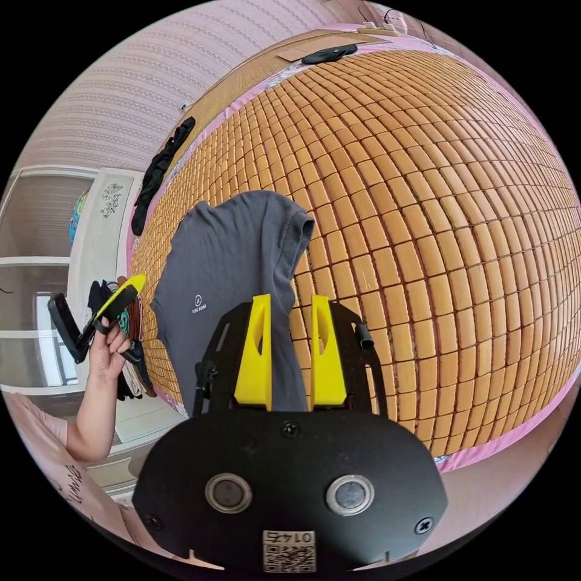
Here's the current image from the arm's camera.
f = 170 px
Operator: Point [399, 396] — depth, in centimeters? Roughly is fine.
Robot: 15 cm
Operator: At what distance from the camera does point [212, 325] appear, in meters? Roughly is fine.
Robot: 0.31 m
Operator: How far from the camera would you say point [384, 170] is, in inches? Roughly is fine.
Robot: 6 in
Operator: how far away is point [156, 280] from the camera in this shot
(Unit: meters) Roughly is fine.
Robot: 0.50 m
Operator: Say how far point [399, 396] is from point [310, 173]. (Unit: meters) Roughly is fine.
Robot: 0.30 m
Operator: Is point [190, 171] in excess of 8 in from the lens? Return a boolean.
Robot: True
